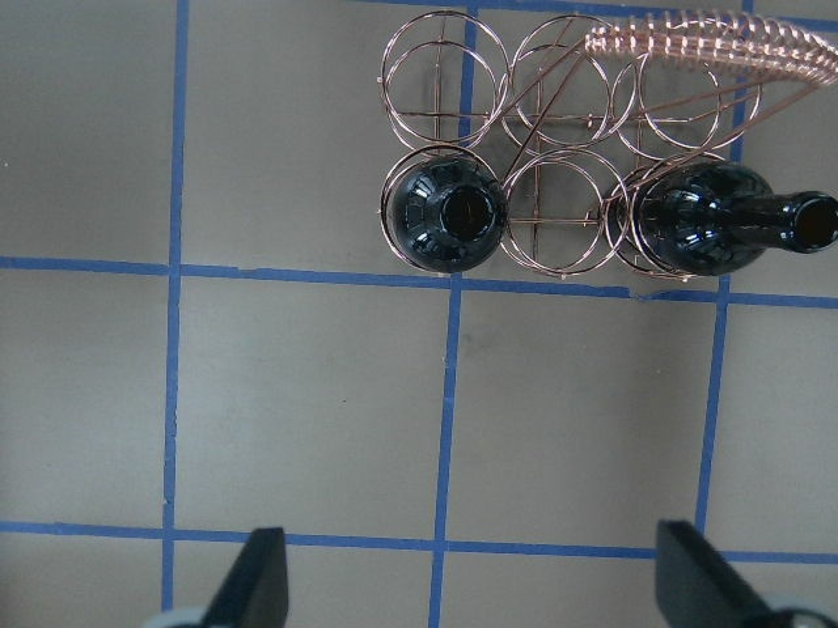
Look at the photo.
Must the jaws be moved left so they line up with the bottle at (711, 216)?
Options: Yes | No
No
please estimate depth for the bottle at (711, 216)
Options: 159 mm | 346 mm
346 mm
In the tool frame, where vertically is the bottle at (711, 216) compared with the gripper's line of pointing?
Options: up 97 mm | down 97 mm
up 97 mm
